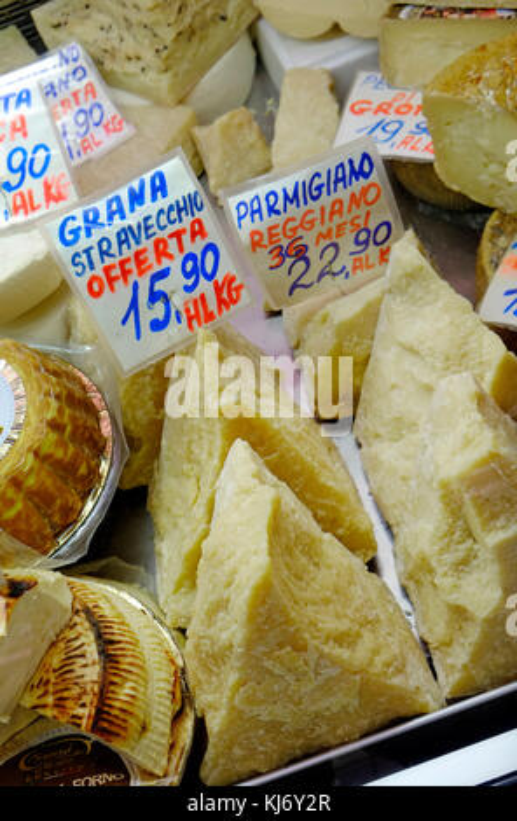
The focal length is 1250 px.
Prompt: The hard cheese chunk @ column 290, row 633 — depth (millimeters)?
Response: Looks like 712 millimeters.

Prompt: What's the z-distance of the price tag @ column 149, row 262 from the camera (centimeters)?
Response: 83.7 centimeters, roughly.

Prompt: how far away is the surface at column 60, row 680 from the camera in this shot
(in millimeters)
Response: I'd estimate 712 millimeters.

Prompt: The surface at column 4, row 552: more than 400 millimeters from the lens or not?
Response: yes

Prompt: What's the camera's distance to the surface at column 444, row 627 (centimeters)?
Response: Roughly 77.8 centimeters from the viewpoint.

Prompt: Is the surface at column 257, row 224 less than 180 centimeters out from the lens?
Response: yes

